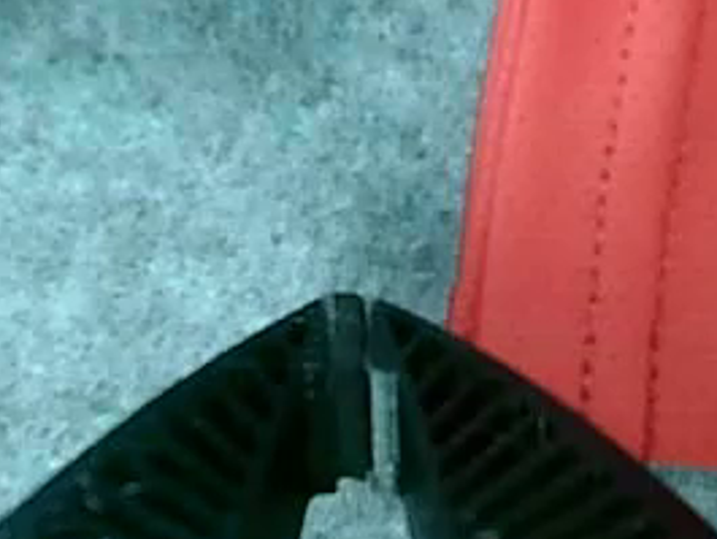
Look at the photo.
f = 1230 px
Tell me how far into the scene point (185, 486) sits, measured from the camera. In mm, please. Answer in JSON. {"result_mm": 102}
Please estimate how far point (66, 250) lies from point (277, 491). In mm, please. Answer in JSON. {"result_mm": 41}
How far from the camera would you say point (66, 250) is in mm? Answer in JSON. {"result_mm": 133}
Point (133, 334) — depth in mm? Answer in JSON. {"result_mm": 135}
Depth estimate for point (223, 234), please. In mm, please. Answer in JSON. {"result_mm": 132}
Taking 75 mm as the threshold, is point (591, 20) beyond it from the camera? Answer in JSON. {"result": true}
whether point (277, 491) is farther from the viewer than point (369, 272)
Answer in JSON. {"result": false}
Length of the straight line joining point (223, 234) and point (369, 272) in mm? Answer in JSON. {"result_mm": 16}
